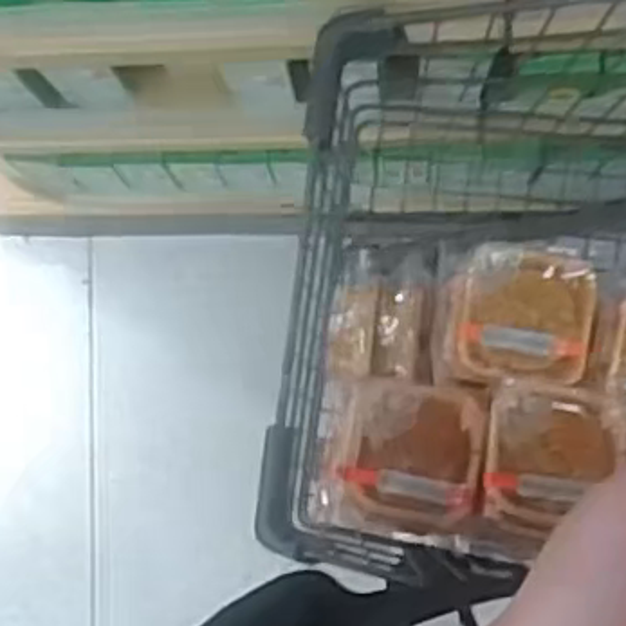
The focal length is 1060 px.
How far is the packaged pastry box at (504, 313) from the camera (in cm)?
77.2
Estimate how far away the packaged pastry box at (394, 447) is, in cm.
75.2
